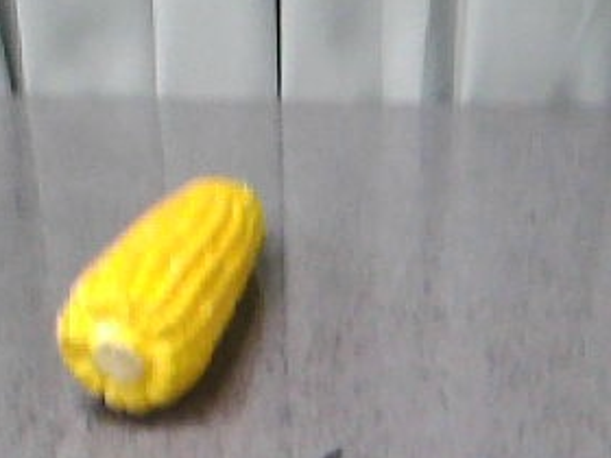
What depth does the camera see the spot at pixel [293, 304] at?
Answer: 18 inches
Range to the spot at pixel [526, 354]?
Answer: 16 inches
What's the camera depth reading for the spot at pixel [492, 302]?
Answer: 18 inches
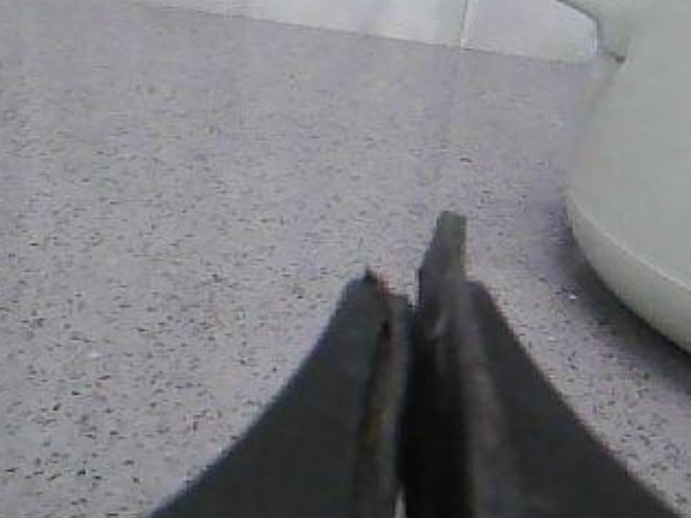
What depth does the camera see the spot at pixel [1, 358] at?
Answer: 13 inches
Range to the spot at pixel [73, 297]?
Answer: 14 inches
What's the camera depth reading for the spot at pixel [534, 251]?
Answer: 17 inches
